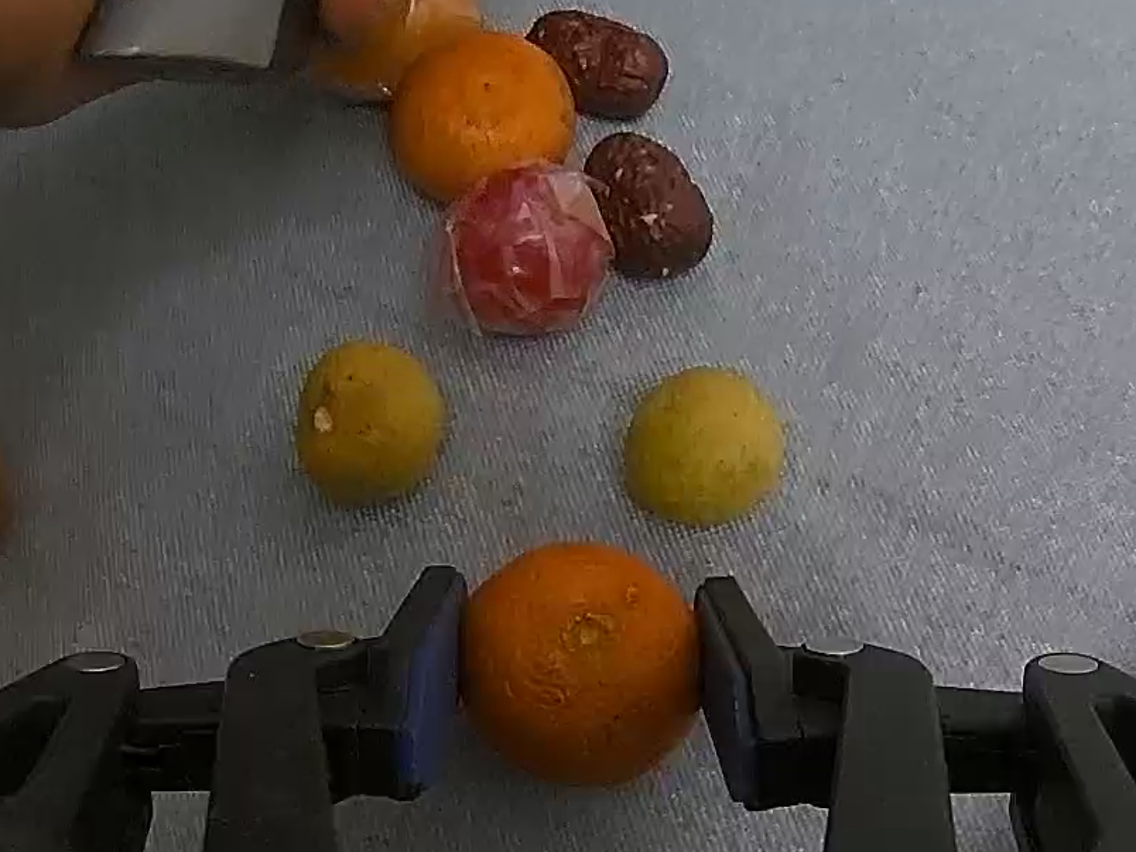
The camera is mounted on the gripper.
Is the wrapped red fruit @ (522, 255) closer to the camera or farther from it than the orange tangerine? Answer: farther
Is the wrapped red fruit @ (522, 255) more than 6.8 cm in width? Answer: no
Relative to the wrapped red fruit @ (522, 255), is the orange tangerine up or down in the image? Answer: down
